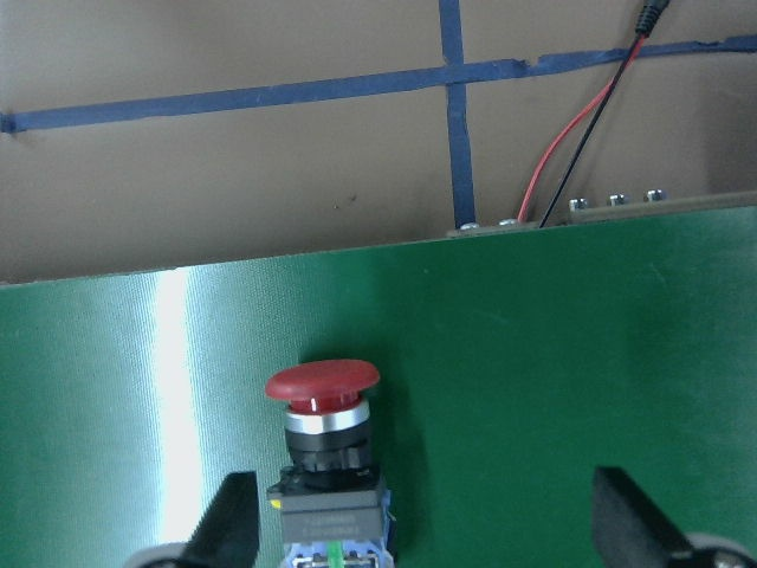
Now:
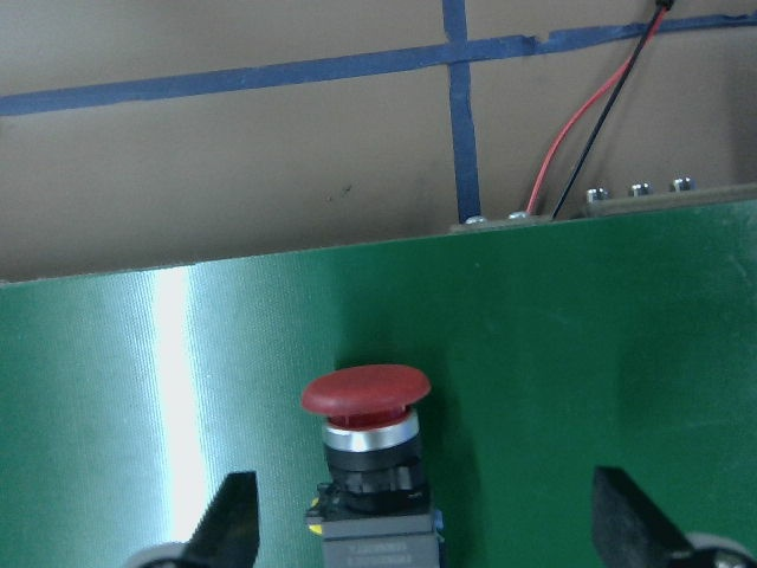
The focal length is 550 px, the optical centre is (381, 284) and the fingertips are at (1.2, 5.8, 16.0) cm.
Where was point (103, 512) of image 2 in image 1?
[89, 493]
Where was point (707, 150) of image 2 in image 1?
[683, 164]
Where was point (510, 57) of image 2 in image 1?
[503, 79]
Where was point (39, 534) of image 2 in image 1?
[31, 514]
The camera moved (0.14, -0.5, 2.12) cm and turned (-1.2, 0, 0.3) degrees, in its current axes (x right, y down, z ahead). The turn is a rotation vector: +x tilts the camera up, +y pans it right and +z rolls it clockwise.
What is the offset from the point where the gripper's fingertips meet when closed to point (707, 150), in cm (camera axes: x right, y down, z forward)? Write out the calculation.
In image 1: (683, 164)
Lens distortion: small
With the camera's turn undone = (683, 164) rotated by (1.2, 0, -0.3) degrees = (684, 150)
Shift in x = 684 - 707 = -23 px
Pixels from centre = 684 - 381 = 303 px
Depth = (focal length · move right - pixels from centre · move ahead) / shift = (550 · 0.14 - 303 · 2.12) / (-23) = (77 - 642.36) / (-23) = -565.36 / (-23) = 24.6 cm
Right of the camera = (x - centre x) · depth / focal length = (707 - 381) · 24.6 / 550 = 14.6 cm
Down from the camera = (y - centre y) · depth / focal length = (150 - 284) · 24.6 / 550 = -6.0 cm
Offset = (right, down, depth) - fingertips = (14.6, -6.0, 24.6) - (1.2, 5.8, 16.0) = (13.4, -11.8, 8.6) cm
Would the fingertips close on that exact spot? no
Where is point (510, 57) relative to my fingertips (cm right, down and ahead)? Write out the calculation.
In image 1: (503, 79)
Lens distortion: small
With the camera's turn undone = (503, 79) rotated by (1.2, 0, -0.3) degrees = (503, 65)
Shift in y = 65 - 57 = 8 px, too small to triangulate
Estimated depth ≈ 25.2 cm
Right of the camera = (x - centre x) · depth / focal length = (510 - 381) · 25.2 / 550 = 5.9 cm
Down from the camera = (y - centre y) · depth / focal length = (57 - 284) · 25.2 / 550 = -10.4 cm
Offset = (right, down, depth) - fingertips = (5.9, -10.4, 25.2) - (1.2, 5.8, 16.0) = (4.7, -16.2, 9.2) cm
Would the fingertips close on that exact spot? no
